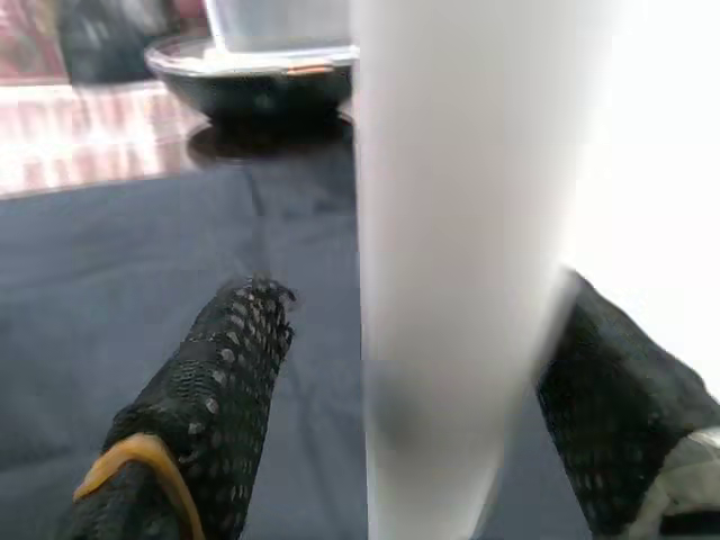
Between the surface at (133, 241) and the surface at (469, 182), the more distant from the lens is the surface at (133, 241).
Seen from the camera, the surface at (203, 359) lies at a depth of 64 millimetres.
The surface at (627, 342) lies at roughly 64 millimetres from the camera.
